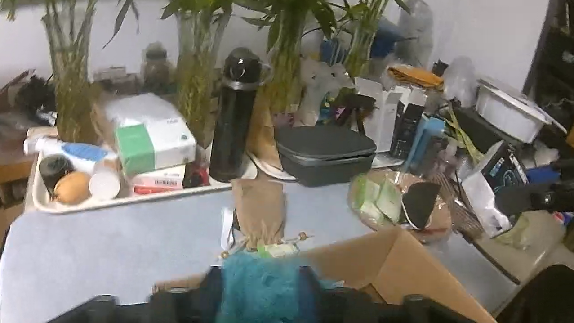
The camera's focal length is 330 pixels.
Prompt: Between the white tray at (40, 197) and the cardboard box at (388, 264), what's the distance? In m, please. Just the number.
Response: 0.538

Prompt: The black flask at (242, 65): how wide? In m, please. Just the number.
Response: 0.056

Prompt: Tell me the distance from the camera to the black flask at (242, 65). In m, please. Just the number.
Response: 0.505

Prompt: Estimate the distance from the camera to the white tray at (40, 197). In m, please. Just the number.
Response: 0.479

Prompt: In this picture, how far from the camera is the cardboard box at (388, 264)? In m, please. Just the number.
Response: 0.347

